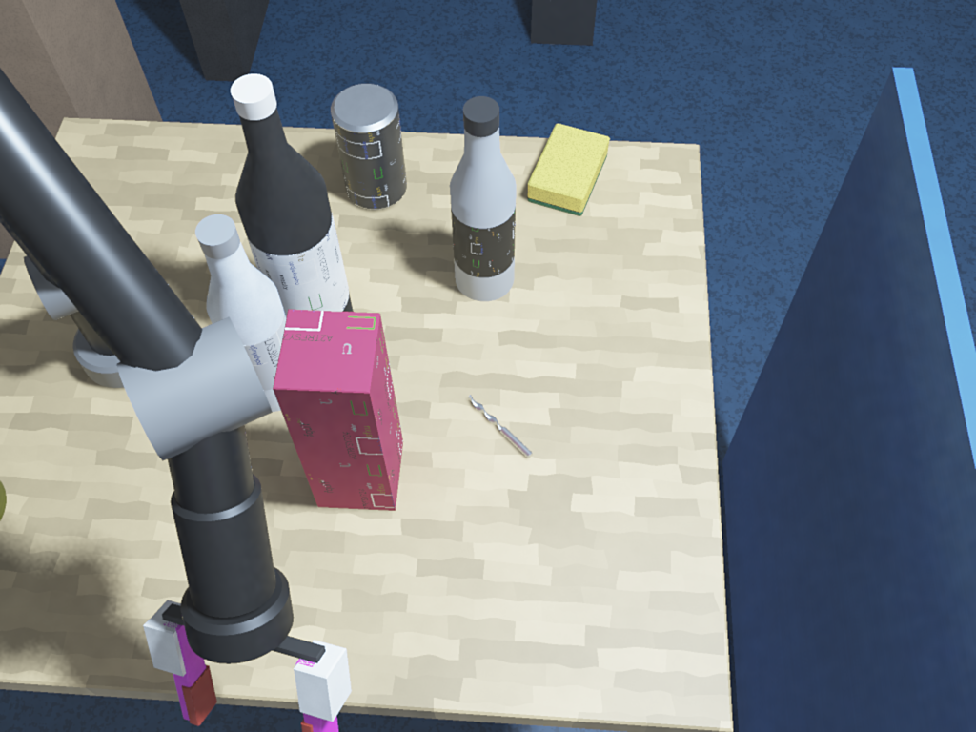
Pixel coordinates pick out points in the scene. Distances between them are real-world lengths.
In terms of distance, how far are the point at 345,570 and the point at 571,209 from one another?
445 mm

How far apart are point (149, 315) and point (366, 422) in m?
0.25

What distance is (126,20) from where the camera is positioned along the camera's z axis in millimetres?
2425

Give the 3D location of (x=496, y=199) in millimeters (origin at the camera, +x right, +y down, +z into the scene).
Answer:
(7, -146, 878)

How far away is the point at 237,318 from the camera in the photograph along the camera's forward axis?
31.94 inches

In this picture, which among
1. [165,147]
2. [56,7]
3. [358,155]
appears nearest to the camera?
[358,155]

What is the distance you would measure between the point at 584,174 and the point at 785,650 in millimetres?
688

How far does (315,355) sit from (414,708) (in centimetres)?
29.8

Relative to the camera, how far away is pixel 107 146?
3.662 feet

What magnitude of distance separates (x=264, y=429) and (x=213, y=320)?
14.3 cm

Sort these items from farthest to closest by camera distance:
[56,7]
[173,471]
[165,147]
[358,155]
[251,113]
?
[56,7]
[165,147]
[358,155]
[251,113]
[173,471]

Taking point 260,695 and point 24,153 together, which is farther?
point 260,695

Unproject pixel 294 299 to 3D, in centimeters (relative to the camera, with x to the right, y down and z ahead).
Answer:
(-17.5, -6.0, 89.8)

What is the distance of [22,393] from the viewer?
3.116ft

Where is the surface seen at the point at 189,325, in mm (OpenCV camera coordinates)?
(-160, -22, 535)

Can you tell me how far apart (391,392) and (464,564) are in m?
0.17

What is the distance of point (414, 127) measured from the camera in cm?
222.9

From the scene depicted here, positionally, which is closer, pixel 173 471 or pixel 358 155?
pixel 173 471

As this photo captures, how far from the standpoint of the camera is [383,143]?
982 mm

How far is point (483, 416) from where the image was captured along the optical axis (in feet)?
3.06

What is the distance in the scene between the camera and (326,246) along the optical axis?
0.86 meters

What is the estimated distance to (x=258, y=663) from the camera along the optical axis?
81.3 centimetres

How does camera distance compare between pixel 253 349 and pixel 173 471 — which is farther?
pixel 253 349
